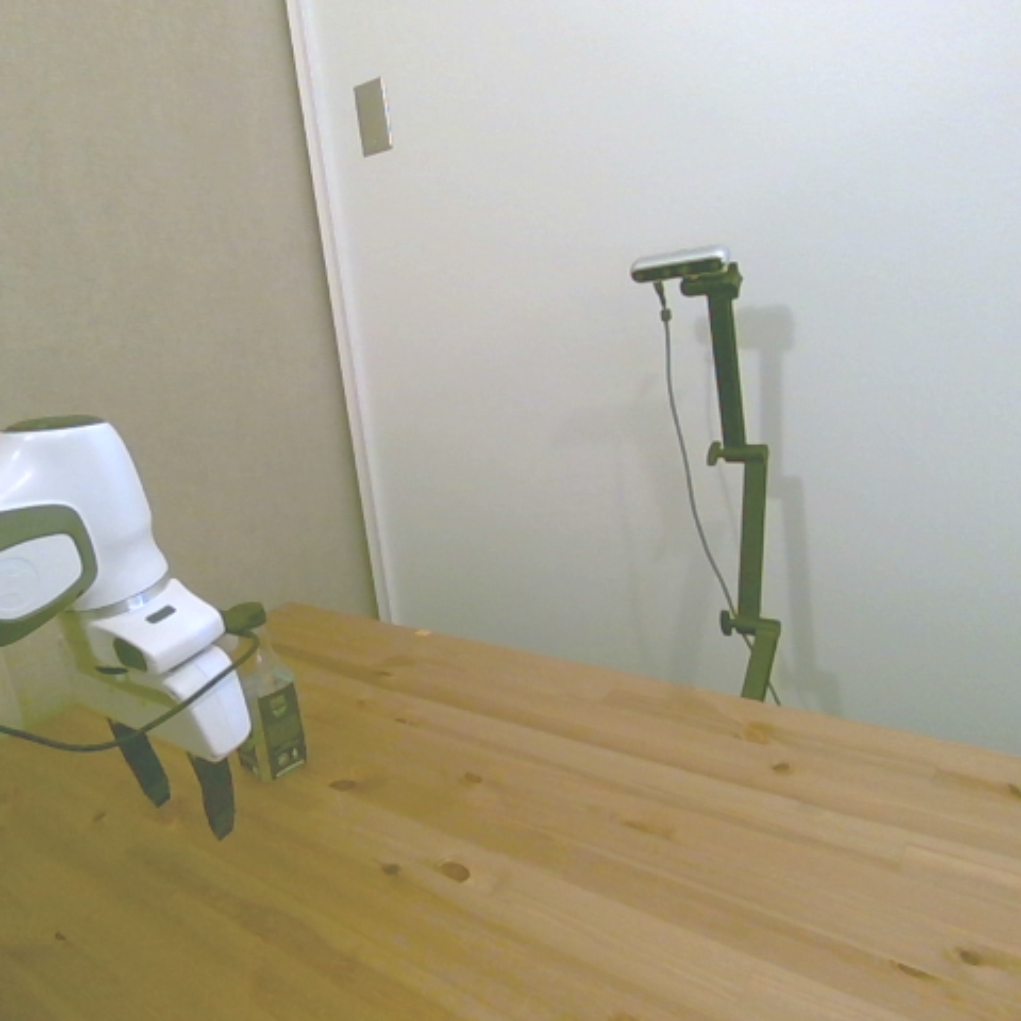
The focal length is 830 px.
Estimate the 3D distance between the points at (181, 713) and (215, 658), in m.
0.048
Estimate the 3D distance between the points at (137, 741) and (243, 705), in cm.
15.2
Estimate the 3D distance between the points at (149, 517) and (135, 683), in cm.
13.3
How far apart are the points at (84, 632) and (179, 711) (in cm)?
8.9
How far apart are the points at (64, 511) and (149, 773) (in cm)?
28.1
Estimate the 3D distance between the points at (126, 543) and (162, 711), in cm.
13.2
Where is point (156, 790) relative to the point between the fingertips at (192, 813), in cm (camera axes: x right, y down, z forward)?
-3.6, -1.4, 1.8
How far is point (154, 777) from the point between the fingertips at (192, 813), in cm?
4.8
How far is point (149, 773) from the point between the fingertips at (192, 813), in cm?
5.2
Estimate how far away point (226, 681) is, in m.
0.598
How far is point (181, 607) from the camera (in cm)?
61.0
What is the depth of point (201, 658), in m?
0.595
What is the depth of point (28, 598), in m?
0.521
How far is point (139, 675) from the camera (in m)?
0.597
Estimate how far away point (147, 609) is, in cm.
60.3
